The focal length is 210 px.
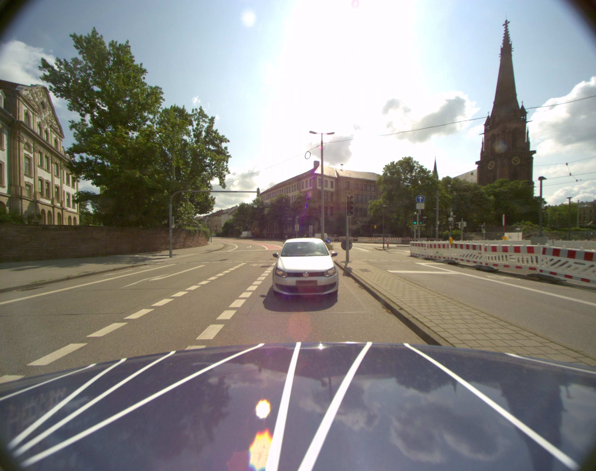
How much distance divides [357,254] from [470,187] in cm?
4899

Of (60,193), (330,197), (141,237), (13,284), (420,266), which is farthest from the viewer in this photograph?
(330,197)

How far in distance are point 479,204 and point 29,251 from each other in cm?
6995

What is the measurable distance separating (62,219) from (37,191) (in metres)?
9.62

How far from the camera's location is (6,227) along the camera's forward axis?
12046 mm

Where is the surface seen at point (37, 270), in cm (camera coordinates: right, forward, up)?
(-1295, 1034, -159)

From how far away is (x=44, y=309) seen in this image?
519 cm

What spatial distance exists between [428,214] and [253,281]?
49735 mm

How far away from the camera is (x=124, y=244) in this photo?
17.5 metres

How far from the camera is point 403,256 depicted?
53.4 ft

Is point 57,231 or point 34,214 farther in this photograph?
point 34,214

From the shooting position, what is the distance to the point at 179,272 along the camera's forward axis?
10.1m

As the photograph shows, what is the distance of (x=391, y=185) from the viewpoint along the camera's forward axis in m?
49.7

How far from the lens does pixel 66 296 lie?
6274 millimetres

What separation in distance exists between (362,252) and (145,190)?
19556 millimetres

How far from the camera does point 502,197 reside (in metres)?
62.7

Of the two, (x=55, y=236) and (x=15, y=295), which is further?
(x=55, y=236)

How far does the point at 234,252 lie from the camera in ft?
71.9

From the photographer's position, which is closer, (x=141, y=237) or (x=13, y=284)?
(x=13, y=284)

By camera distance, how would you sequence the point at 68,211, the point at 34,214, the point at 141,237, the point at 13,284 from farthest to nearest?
1. the point at 68,211
2. the point at 34,214
3. the point at 141,237
4. the point at 13,284

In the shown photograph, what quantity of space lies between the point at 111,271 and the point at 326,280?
11300mm

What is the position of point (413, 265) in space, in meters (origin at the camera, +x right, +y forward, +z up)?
(6.15, 11.24, -1.51)

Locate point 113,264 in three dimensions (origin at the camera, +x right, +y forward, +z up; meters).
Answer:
(-11.25, 12.67, -1.63)
